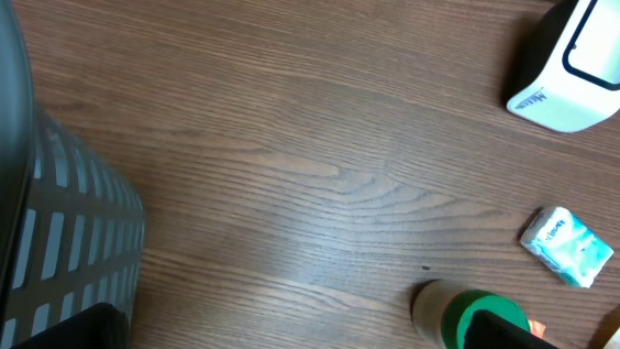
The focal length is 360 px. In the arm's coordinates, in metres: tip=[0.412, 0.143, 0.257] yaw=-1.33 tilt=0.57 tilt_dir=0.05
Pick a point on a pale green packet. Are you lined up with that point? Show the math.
Pale green packet: pixel (557, 238)
Spot straight below the gripper: (261, 259)
Offset right in the picture ≈ 0.301 m
Offset up in the picture ≈ 0.023 m
Picture right, in the arm's axes = (cos(yaw), sin(yaw)) = (cos(-1.33), sin(-1.33)) = (0.238, -0.971)
Picture up, in the arm's axes = (-sin(yaw), cos(yaw)) = (0.971, 0.238)
Move = offset right * picture right + offset up * picture up = 0.301 * (0.238, -0.971) + 0.023 * (0.971, 0.238) = (0.094, -0.287) m
New position = tip + move = (0.412, 0.143) + (0.094, -0.287) = (0.506, -0.144) m
Length of the move = sqrt(0.094^2 + (-0.287)^2) = 0.302 m
Lined up (within 0.02 m)? 0.302 >= 0.02, so no
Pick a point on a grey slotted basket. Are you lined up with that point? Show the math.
Grey slotted basket: pixel (80, 235)
Spot straight below the gripper: (261, 259)
Offset right in the picture ≈ -0.093 m
Offset up in the picture ≈ 0.024 m
Picture right, in the arm's axes = (cos(yaw), sin(yaw)) = (cos(-1.33), sin(-1.33)) = (0.238, -0.971)
Picture up, in the arm's axes = (-sin(yaw), cos(yaw)) = (0.971, 0.238)
Move = offset right * picture right + offset up * picture up = -0.093 * (0.238, -0.971) + 0.024 * (0.971, 0.238) = (0.001, 0.096) m
New position = tip + move = (0.412, 0.143) + (0.001, 0.096) = (0.413, 0.239) m
Length of the move = sqrt(0.001^2 + 0.096^2) = 0.096 m
Lined up (within 0.02 m)? 0.096 >= 0.02, so no
